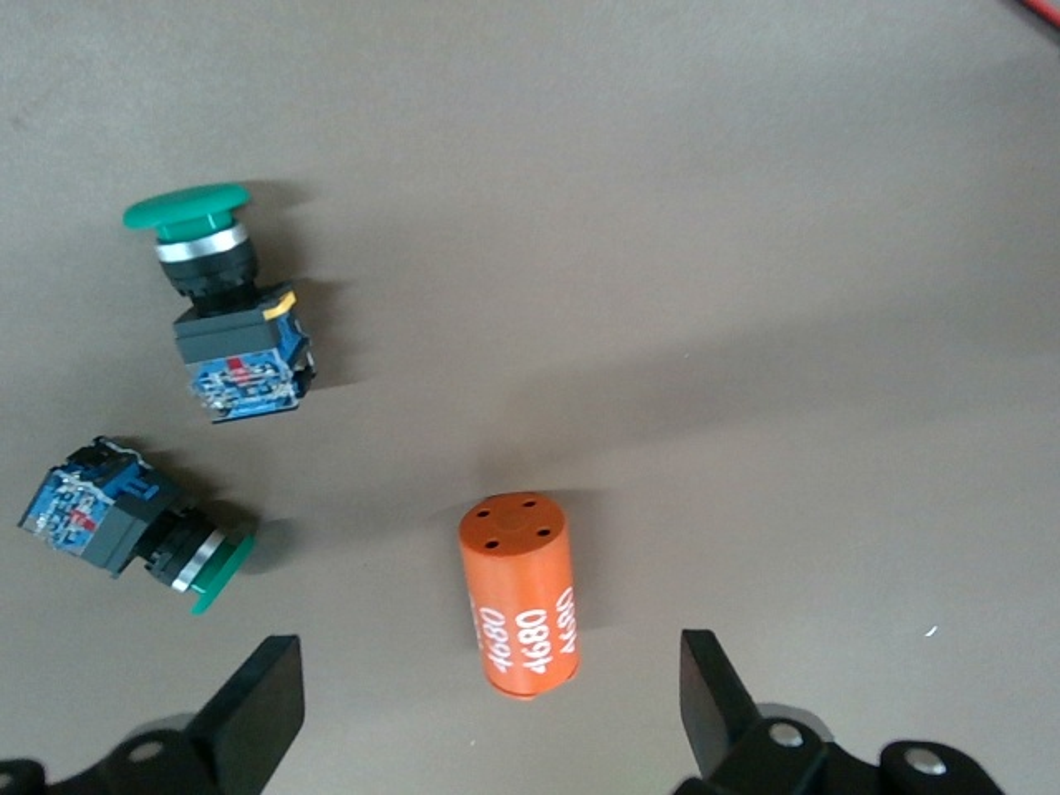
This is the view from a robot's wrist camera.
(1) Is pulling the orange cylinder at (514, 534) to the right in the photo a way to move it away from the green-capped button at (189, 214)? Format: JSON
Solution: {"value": "yes"}
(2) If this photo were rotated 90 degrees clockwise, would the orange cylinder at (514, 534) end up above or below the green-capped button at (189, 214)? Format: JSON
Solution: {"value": "below"}
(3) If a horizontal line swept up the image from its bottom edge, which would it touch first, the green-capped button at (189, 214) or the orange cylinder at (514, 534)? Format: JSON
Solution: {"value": "the orange cylinder"}
